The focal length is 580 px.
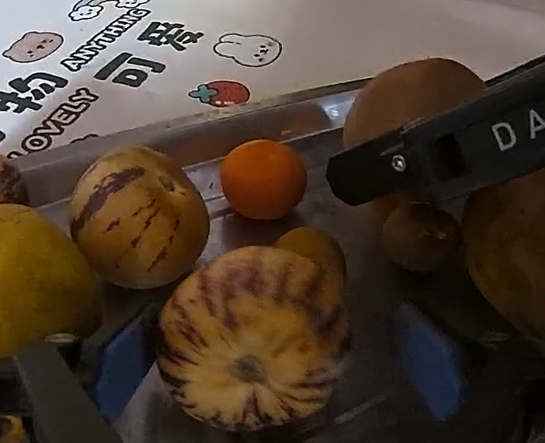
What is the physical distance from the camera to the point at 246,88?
30.7 centimetres

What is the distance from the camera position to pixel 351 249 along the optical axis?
22.9cm

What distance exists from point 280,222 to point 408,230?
5.6 cm

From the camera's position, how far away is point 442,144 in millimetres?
130

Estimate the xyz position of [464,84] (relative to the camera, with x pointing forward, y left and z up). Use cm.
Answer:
(19.3, -6.8, 4.8)

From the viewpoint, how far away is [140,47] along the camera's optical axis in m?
0.328

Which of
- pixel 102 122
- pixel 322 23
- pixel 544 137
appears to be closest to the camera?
pixel 544 137

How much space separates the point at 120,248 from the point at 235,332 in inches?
2.61

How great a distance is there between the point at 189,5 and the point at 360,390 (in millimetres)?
293

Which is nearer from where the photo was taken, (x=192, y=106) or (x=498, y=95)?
(x=498, y=95)

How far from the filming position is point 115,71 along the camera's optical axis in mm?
307

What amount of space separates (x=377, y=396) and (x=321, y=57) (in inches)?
8.76

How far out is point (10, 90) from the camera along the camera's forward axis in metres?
0.287

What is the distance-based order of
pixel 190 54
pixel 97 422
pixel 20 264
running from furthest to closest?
pixel 190 54 > pixel 20 264 > pixel 97 422

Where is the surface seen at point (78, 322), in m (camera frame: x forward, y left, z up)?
(0.145, 0.051, -0.027)

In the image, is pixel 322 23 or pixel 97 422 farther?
pixel 322 23

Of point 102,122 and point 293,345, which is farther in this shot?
point 102,122

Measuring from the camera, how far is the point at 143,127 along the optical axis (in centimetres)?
25.1

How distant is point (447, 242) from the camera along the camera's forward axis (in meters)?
0.203

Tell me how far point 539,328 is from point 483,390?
0.316 ft

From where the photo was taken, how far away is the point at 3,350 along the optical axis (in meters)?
0.126

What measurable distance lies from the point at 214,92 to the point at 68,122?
0.261 ft

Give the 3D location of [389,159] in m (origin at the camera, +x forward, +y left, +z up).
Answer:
(0.157, -0.032, 0.017)
